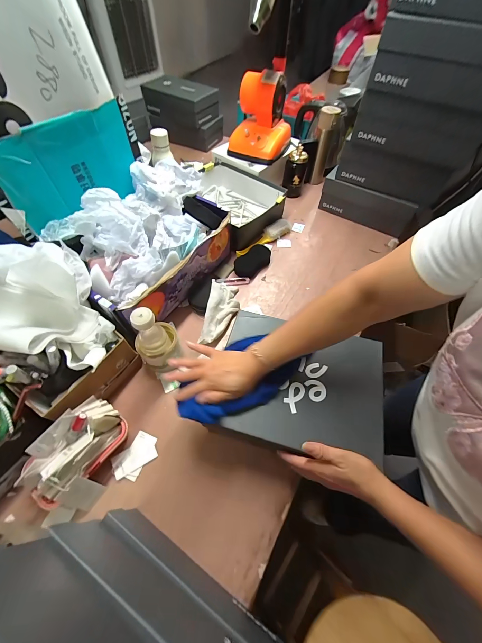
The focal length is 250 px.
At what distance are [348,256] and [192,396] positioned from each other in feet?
2.16

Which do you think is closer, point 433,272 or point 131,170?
point 433,272

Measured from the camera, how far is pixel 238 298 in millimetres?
701

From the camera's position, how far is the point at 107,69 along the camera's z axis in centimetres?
178.9

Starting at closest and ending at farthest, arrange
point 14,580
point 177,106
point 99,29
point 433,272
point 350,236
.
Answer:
point 14,580, point 433,272, point 350,236, point 177,106, point 99,29

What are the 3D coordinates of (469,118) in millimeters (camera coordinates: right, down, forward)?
(526, -467, 585)

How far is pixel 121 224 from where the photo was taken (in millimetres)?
535

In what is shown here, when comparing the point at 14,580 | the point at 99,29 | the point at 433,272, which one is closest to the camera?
the point at 14,580

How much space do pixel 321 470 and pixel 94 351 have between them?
17.66 inches

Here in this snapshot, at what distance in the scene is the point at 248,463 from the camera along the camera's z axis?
1.560 ft

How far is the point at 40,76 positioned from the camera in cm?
45.7

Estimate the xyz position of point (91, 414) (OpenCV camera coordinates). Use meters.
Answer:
(-0.263, 0.165, 0.449)

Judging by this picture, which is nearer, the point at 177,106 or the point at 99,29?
the point at 177,106

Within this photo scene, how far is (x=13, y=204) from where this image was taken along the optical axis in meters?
0.52

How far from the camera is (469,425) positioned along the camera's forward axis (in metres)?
0.25

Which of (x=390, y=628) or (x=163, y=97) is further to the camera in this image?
(x=163, y=97)

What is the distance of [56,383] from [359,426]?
0.61 m

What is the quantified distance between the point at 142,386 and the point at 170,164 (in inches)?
22.90

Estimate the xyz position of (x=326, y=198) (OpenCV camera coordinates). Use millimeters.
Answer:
(300, -434, 896)

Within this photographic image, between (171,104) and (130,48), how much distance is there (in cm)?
136.1

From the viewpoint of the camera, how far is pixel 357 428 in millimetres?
470

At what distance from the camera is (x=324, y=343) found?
40.2 cm

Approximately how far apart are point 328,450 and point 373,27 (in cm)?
226.4
